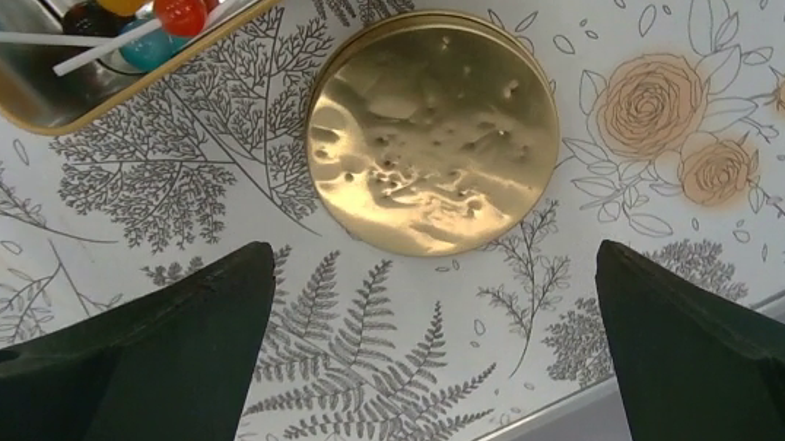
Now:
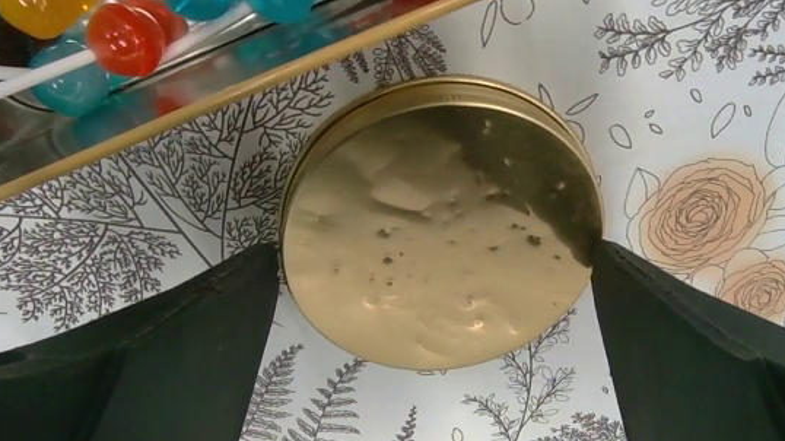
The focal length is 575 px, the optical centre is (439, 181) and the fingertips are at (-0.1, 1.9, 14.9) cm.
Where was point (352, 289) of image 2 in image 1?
[366, 192]
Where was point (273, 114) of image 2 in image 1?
[290, 59]
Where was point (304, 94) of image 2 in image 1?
[311, 40]
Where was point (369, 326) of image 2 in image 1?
[386, 223]
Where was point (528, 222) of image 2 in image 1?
[495, 119]
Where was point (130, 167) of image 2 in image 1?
[193, 113]
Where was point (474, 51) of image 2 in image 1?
out of view
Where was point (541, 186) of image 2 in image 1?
[498, 88]
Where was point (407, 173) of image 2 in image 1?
[391, 88]
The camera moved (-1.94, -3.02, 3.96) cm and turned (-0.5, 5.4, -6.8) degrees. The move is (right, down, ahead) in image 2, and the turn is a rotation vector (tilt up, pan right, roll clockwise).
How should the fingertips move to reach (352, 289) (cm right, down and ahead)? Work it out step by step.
Same point in image 1: (366, 192)
Lens distortion: small
Corrected for the turn = (366, 192) rotated by (0.5, -5.4, 6.8) degrees = (310, 175)
Parallax in y = 175 − 289 = -114 px
Pixels from centre = 175 − 181 = -6 px
Depth = (focal length × move down − pixels from centre × move ahead) / parallax = (575 × (-3.02) − (-6) × 3.96) / (-114) = (-1736.5 − (-23.76)) / (-114) = -1712.74 / (-114) = 15.0 cm
Right of the camera = (x − centre x) × depth / focal length = (352 − 439) × 15.0 / 575 = -2.3 cm
Down from the camera = (y − centre y) × depth / focal length = (289 − 181) × 15.0 / 575 = 2.8 cm
From the fingertips = (right, down, depth) − fingertips = (-2.3, 2.8, 15.0) − (-0.1, 1.9, 14.9) = (-2.2, 0.9, 0.1) cm
Would the fingertips close on that exact spot? maybe
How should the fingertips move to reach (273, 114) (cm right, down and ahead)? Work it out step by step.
Same point in image 1: (290, 59)
Lens distortion: small
Corrected for the turn = (290, 59) rotated by (0.5, -5.4, 6.8) degrees = (247, 30)
Parallax in y = 30 − 114 = -84 px
Pixels from centre = 30 − 181 = -151 px
Depth = (focal length × move down − pixels from centre × move ahead) / parallax = (575 × (-3.02) − (-151) × 3.96) / (-84) = (-1736.5 − (-597.96)) / (-84) = -1138.54 / (-84) = 13.6 cm
Right of the camera = (x − centre x) × depth / focal length = (273 − 439) × 13.6 / 575 = -3.9 cm
Down from the camera = (y − centre y) × depth / focal length = (114 − 181) × 13.6 / 575 = -1.6 cm
From the fingertips = (right, down, depth) − fingertips = (-3.9, -1.6, 13.6) − (-0.1, 1.9, 14.9) = (-3.8, -3.5, -1.3) cm
Would the fingertips close on that exact spot? no
